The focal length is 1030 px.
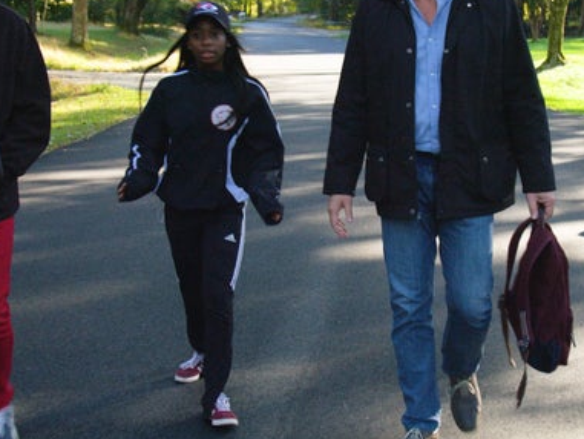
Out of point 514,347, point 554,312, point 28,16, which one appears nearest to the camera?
point 554,312

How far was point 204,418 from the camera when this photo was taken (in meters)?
4.45

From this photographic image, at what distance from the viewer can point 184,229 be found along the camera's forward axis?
451cm

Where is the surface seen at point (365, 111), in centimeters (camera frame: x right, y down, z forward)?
(29, -43, 406)

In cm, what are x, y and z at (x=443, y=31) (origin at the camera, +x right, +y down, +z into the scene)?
(57, -71, 387)

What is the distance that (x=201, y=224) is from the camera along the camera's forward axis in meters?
4.52

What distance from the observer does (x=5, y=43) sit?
13.1 feet

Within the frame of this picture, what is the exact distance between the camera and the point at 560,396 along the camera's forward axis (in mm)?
4703

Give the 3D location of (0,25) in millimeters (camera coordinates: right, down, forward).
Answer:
(-1123, -749, 4016)

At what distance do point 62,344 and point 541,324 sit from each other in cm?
275

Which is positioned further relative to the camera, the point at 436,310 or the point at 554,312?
the point at 436,310

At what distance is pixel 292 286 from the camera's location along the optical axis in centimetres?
680

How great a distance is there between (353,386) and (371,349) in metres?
0.59

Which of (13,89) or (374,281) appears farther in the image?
(374,281)

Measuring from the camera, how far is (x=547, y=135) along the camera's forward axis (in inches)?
159

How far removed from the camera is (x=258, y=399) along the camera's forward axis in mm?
4738

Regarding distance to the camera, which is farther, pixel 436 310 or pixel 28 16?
pixel 28 16

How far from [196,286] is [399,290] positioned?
105cm

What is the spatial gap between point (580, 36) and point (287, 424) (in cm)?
6242

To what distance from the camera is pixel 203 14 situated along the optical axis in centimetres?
445

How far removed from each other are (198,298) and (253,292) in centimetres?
195

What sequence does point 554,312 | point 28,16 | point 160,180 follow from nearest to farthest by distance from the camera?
point 554,312 < point 160,180 < point 28,16

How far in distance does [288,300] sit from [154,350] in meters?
1.23
